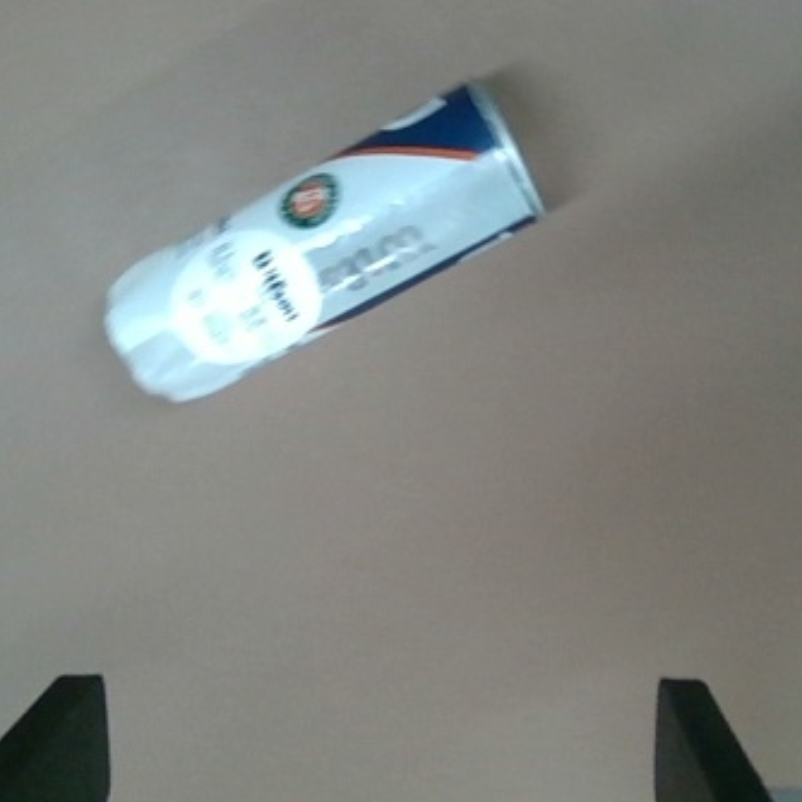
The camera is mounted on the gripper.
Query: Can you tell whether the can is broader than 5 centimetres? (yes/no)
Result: Yes
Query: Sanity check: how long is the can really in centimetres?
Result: 20.7 centimetres
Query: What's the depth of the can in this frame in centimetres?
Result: 41.3 centimetres
